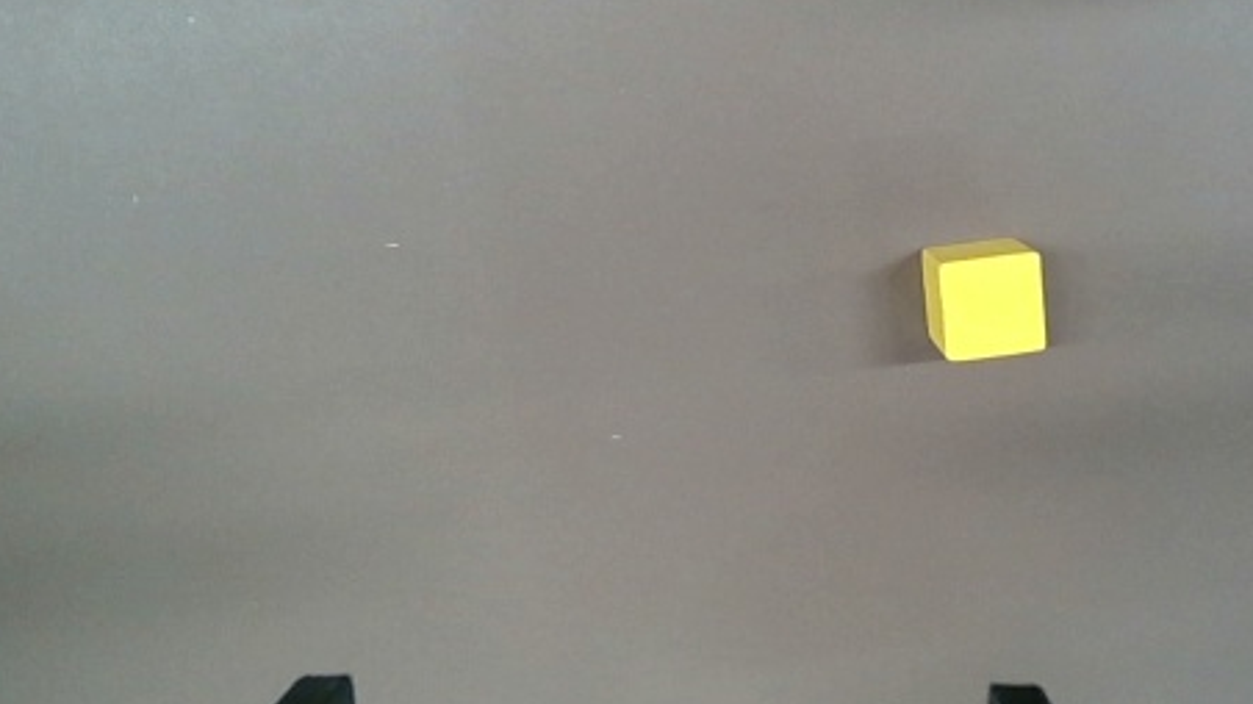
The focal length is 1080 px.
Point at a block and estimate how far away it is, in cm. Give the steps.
Pixel: (985, 297)
Edges: (979, 243), (990, 359)
Size in pixels = √((990 − 979)² + (359 − 243)²) = 117 px
Real size ≈ 5.7 cm
Depth = focal length × real size / size in pixels = 1080 × 5.7 / 117 = 52.6 cm
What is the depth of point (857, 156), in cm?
54.5
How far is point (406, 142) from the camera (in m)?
0.538
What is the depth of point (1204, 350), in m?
0.572
